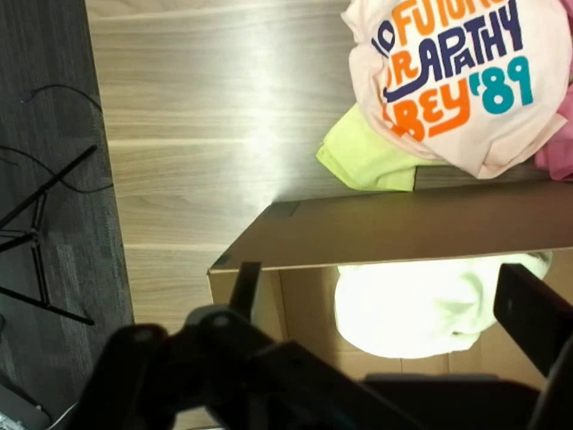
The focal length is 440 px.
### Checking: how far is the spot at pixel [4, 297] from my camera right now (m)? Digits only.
1.73

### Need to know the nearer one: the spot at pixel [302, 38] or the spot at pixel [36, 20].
spot at pixel [302, 38]

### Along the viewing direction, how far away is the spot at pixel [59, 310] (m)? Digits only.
1.55

